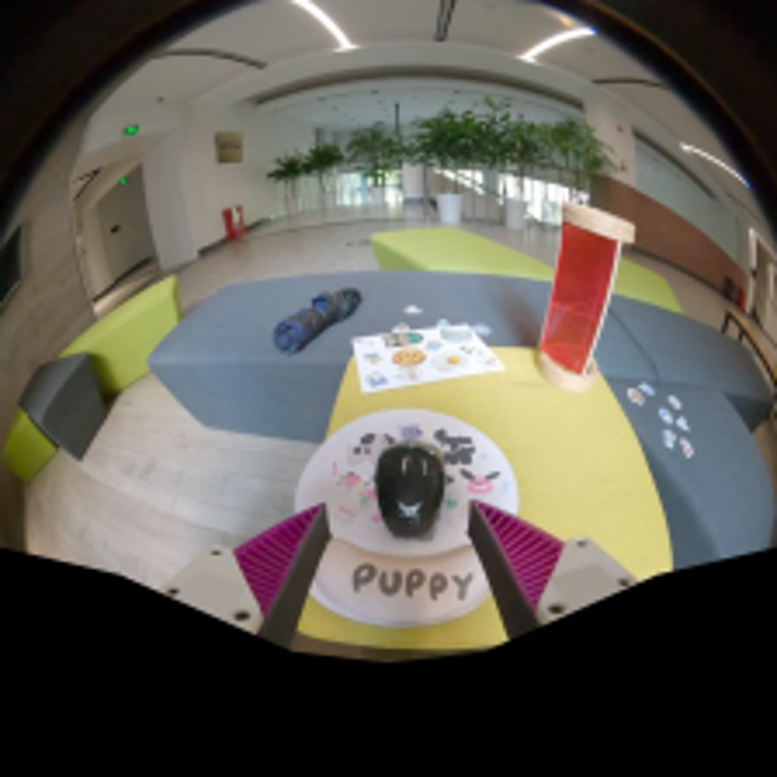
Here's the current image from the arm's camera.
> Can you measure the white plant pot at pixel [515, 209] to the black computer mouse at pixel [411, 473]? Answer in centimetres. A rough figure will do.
approximately 415 cm
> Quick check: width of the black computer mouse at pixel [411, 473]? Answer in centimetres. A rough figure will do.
approximately 5 cm
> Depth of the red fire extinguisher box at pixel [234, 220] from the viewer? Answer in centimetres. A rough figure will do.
approximately 417 cm
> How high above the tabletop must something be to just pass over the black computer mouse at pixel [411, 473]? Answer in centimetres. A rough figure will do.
approximately 5 cm
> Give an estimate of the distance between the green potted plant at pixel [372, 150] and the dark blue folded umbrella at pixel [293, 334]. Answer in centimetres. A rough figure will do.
approximately 593 cm
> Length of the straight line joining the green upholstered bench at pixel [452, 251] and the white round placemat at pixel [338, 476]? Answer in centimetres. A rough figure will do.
approximately 101 cm
